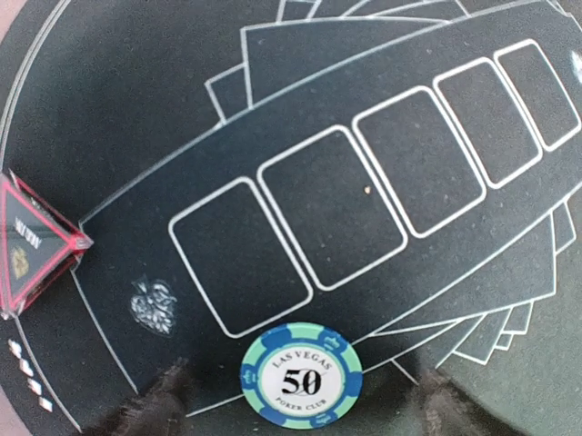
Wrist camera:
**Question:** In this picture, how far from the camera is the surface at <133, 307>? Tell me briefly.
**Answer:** It's roughly 0.099 metres from the lens.

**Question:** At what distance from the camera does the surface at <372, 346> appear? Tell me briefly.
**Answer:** Looks like 0.096 metres.

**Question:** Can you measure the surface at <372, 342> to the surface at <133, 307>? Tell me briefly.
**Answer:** ~0.086 metres

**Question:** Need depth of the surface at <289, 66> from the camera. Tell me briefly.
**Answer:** Maybe 0.097 metres.

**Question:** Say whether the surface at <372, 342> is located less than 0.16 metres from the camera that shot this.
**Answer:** yes

